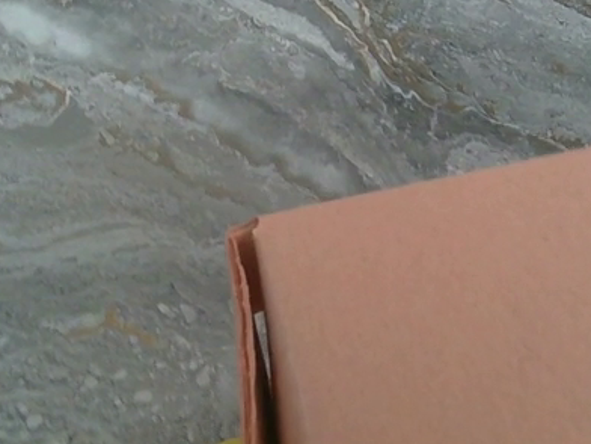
spatial distance the box located at [514, 372] to point [175, 403]: 10.6cm
point [412, 30] depth: 22.8cm
nearer to lens (point [305, 156] / the box located at [514, 372]): the box located at [514, 372]
estimated depth of point [352, 402]: 5.2cm
